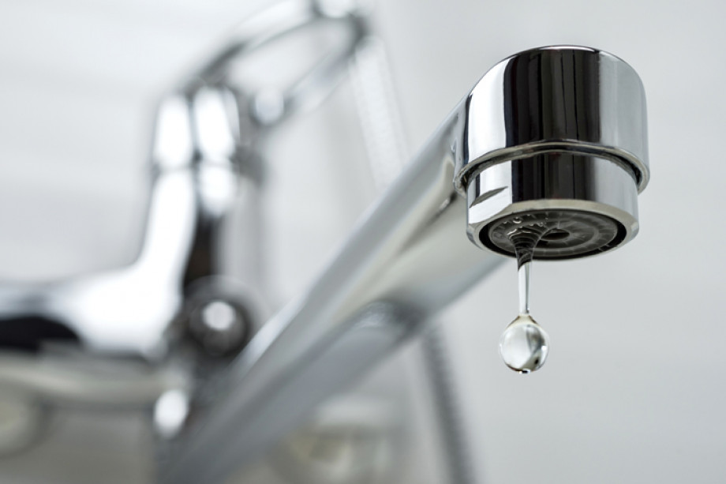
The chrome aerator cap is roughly 25 mm across.
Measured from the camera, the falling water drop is 170 mm away.
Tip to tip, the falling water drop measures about 21 mm.
